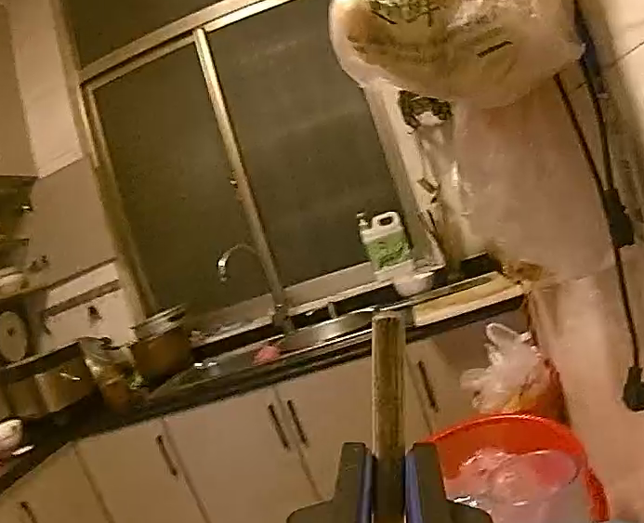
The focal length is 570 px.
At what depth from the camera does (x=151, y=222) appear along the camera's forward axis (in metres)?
2.210

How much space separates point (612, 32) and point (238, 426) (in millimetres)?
1395

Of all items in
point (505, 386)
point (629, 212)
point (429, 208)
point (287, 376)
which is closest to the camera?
point (629, 212)

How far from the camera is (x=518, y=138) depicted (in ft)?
2.000

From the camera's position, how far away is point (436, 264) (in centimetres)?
196.7

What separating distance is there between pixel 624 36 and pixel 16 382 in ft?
5.976

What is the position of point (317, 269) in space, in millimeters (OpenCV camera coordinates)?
(-17, 31, 2129)

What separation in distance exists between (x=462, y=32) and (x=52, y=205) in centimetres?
209.3

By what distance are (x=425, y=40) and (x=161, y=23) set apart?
1.972 metres

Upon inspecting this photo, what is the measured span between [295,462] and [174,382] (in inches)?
19.73

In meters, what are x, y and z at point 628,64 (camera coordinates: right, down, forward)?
(0.253, -0.173, 0.414)

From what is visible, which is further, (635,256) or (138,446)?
(138,446)

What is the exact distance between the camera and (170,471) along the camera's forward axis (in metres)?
1.600

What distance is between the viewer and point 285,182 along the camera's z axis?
83.77 inches

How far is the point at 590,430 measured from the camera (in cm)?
99.5

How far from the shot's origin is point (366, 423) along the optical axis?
1489 mm

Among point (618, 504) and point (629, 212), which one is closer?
point (629, 212)

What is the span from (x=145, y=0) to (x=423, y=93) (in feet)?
6.526

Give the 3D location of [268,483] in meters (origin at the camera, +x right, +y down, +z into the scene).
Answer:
(-0.164, 0.633, 1.556)

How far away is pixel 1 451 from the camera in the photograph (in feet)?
4.783

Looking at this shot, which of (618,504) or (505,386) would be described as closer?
(618,504)

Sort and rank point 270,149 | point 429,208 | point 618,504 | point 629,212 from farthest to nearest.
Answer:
point 270,149 > point 429,208 > point 618,504 > point 629,212

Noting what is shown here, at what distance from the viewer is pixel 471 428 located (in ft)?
2.985
